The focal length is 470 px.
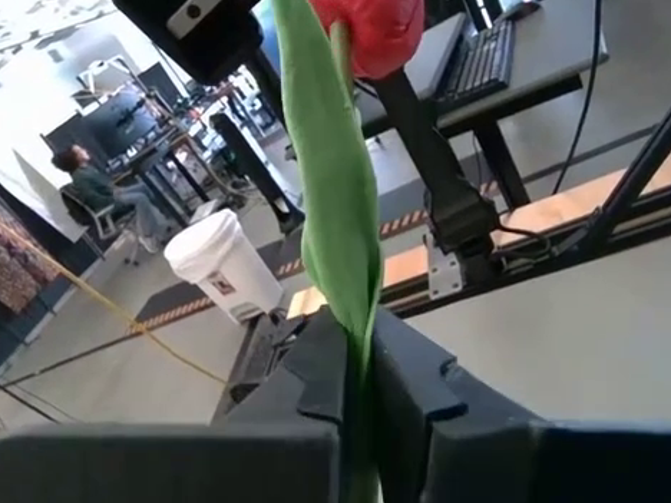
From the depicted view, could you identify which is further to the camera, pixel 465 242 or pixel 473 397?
pixel 465 242

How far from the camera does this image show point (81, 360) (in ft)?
13.170

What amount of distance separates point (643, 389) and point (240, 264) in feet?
7.587

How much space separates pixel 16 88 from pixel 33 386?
2978mm

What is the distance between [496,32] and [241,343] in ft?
6.965

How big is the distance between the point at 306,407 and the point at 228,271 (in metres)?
2.611

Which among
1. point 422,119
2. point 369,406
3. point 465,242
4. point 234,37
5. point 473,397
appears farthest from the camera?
point 465,242

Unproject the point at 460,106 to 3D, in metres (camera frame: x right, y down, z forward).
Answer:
(0.301, -0.349, 1.137)

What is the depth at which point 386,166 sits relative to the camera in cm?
359.4

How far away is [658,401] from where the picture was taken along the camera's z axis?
1.453ft

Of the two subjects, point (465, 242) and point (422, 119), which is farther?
point (465, 242)

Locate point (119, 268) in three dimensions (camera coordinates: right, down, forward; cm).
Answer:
(-264.2, 21.0, 553.8)

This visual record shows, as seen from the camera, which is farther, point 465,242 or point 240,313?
point 240,313

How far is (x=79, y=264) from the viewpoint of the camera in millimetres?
5164

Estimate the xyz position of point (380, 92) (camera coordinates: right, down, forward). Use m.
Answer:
(0.052, -0.186, 0.548)

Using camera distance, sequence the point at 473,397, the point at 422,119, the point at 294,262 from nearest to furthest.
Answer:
the point at 473,397 < the point at 422,119 < the point at 294,262

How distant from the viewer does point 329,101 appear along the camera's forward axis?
9.4 centimetres

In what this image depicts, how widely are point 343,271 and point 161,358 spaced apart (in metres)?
3.409

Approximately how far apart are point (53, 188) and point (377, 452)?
17.922 ft

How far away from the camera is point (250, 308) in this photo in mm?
2776

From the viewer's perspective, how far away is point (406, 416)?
0.234 ft

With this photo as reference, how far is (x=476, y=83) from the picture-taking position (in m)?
1.101

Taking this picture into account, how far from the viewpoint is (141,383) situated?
3055 millimetres
